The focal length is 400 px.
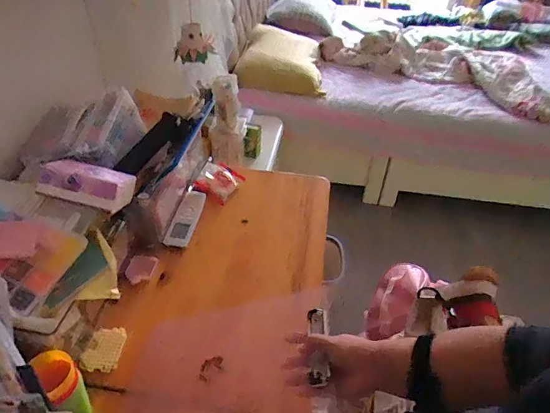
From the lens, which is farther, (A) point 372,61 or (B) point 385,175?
(A) point 372,61

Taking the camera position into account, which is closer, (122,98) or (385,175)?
(122,98)

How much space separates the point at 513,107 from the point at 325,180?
1.529 m

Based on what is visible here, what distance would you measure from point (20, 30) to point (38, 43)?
38mm

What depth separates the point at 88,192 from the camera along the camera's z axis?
59.9 cm

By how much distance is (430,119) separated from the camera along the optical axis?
188.7 cm

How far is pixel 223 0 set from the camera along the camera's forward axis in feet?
4.139

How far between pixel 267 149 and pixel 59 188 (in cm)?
135.6

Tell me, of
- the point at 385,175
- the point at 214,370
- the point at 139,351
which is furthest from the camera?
the point at 385,175

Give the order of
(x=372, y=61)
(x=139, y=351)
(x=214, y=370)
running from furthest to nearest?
1. (x=372, y=61)
2. (x=139, y=351)
3. (x=214, y=370)

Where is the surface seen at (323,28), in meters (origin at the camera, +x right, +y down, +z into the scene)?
(0.317, -1.168, 2.624)

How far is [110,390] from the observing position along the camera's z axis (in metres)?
0.603

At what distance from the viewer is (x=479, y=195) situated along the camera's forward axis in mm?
2124

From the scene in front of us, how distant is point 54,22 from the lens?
84.3cm

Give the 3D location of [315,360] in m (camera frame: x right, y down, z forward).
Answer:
(0.052, 0.200, 0.518)

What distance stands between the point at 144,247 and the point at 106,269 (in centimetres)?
20.8

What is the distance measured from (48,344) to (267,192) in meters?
0.555

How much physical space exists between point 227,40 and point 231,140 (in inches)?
12.91

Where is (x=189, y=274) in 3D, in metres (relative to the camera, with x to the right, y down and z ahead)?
(-0.170, 0.137, 0.800)

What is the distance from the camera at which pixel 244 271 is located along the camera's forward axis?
2.750ft

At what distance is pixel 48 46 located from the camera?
0.871 meters

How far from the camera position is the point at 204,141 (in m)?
1.432

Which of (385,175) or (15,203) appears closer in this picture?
(15,203)
